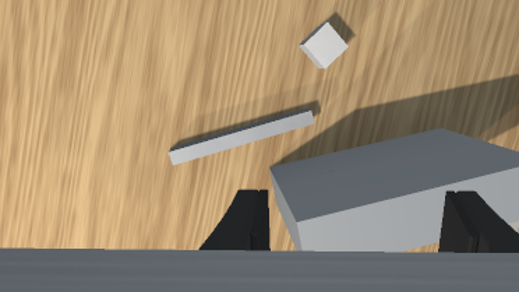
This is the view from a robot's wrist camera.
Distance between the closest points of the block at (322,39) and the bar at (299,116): 0.040 metres
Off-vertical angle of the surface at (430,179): 0°
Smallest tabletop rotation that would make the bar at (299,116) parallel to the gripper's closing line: 15°
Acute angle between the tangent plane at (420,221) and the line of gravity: 90°
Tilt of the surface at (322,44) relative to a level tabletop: 0°
